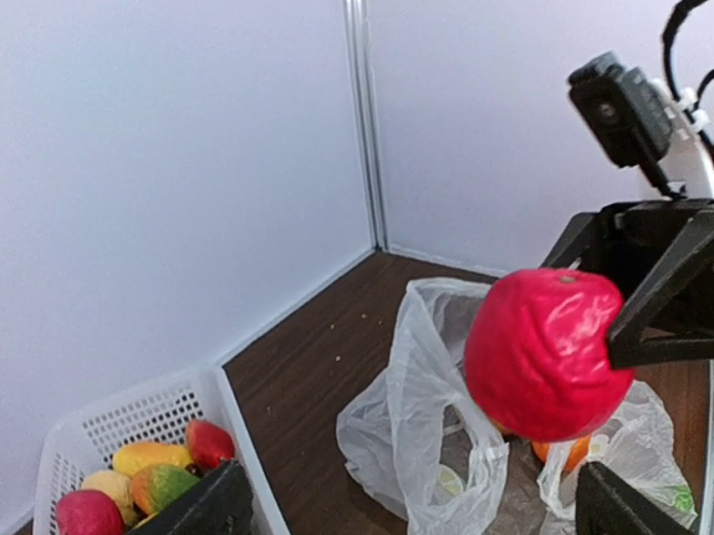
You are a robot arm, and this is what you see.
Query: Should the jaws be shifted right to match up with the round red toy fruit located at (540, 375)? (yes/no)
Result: Yes.
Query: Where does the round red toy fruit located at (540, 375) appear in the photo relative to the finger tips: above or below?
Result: The round red toy fruit located at (540, 375) appears above the finger tips in the photo.
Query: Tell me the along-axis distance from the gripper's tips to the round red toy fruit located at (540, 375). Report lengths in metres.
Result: That'd be 0.048 m.
